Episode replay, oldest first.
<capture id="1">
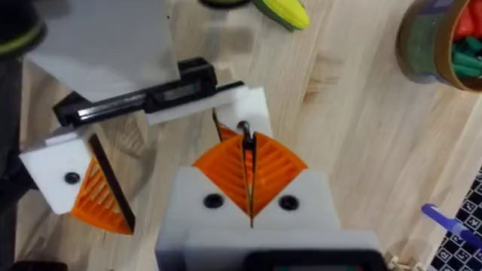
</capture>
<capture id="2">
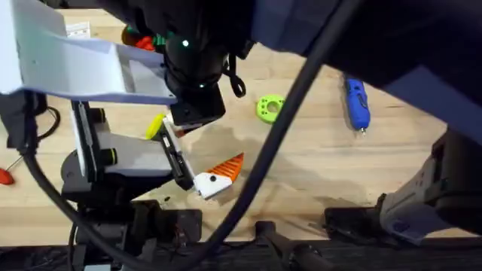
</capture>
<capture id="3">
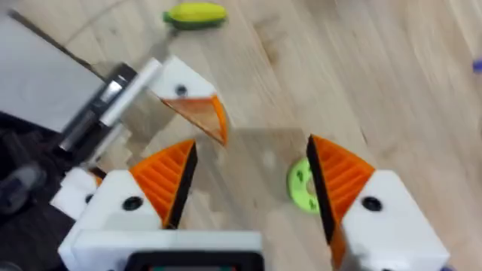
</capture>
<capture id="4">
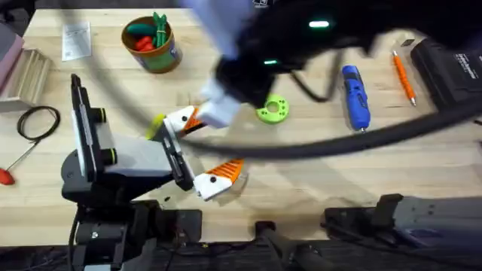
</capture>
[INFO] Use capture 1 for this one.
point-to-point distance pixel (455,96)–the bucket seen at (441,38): 19.3 cm
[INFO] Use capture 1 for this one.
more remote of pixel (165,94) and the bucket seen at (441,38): the bucket seen at (441,38)
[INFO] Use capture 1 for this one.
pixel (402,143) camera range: 48.2 cm
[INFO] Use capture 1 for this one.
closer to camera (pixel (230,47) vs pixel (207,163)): pixel (207,163)
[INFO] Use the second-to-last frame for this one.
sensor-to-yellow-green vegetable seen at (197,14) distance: 39.9 cm
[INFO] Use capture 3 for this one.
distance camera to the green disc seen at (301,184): 43.0 cm
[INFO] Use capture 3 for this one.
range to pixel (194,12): 39.9 cm
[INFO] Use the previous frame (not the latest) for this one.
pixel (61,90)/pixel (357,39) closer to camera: pixel (61,90)
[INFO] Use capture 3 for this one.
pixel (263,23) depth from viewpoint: 44.0 cm
